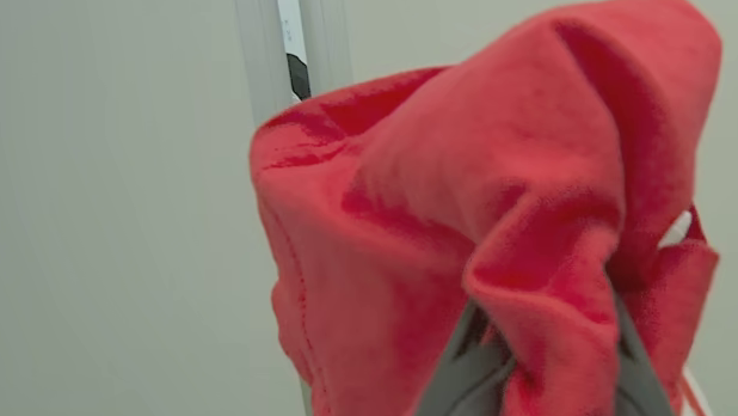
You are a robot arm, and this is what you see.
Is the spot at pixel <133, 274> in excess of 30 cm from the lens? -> Yes.
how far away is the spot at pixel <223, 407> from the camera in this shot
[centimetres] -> Approximately 54.0 cm.
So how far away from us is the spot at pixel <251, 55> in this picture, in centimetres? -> The spot at pixel <251, 55> sits about 52.5 cm away.
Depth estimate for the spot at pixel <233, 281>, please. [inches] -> 21.1 in from the camera.
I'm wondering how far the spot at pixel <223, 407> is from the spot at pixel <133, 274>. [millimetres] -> The distance is about 135 mm.
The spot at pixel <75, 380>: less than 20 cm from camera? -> No.
